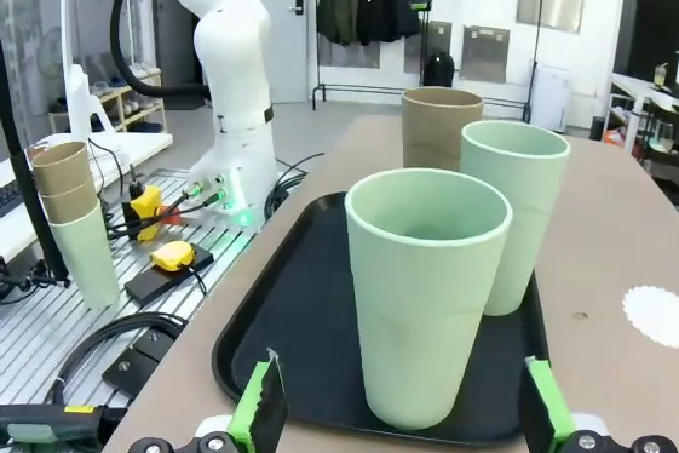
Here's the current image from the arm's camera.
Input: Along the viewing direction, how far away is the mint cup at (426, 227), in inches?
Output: Roughly 10.7 in from the viewpoint.
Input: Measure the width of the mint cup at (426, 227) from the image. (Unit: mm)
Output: 72 mm
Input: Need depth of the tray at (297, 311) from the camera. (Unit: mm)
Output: 383 mm or so.
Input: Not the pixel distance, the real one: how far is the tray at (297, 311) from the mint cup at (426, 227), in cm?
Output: I'd say 16.8 cm.
